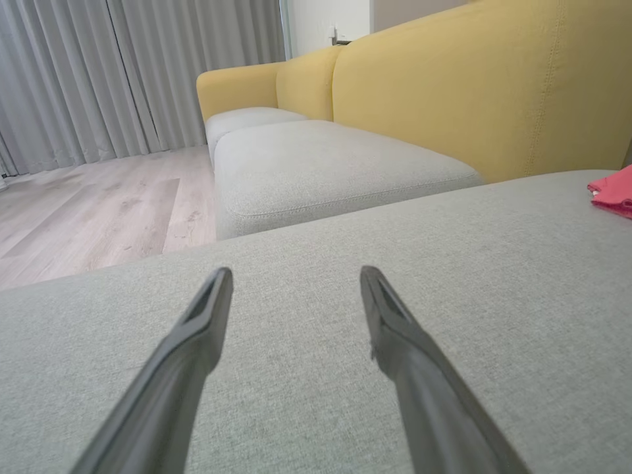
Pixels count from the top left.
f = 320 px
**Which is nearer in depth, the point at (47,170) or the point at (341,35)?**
The point at (341,35)

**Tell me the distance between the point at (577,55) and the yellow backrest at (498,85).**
~5.3 in

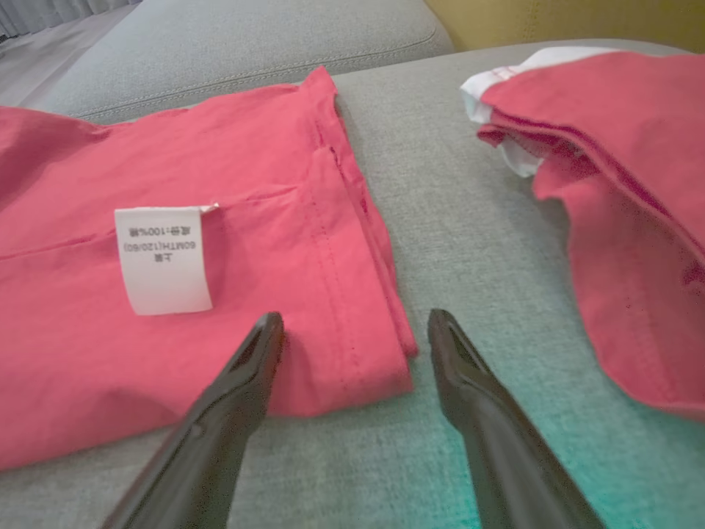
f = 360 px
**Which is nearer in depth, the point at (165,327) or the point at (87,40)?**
The point at (165,327)

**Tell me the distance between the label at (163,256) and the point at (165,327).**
~0.9 in

